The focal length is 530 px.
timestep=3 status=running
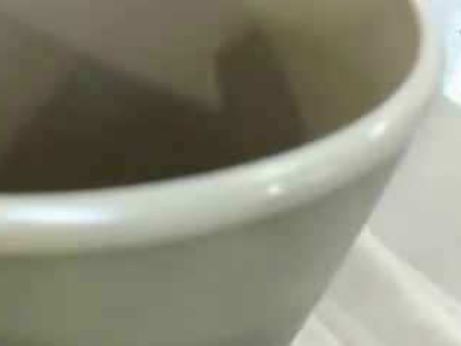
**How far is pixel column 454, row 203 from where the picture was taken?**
approx. 29.4 cm

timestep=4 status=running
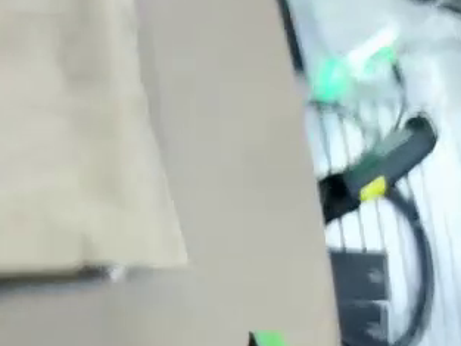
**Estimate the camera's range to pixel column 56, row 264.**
approx. 32.5 cm

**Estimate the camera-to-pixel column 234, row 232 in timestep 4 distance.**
approx. 40.0 cm

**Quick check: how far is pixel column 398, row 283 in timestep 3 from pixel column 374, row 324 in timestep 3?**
approx. 2.1 cm

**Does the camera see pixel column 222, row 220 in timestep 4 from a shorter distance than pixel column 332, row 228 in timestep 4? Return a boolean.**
true

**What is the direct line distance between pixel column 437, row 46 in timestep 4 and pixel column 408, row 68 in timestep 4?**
approx. 15.6 cm

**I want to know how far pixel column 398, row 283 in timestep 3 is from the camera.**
approx. 22.9 cm

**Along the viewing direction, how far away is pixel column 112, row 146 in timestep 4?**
approx. 36.5 cm

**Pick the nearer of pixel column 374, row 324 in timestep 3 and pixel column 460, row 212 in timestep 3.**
pixel column 374, row 324 in timestep 3

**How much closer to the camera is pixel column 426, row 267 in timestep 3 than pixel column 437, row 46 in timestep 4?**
53.5 cm

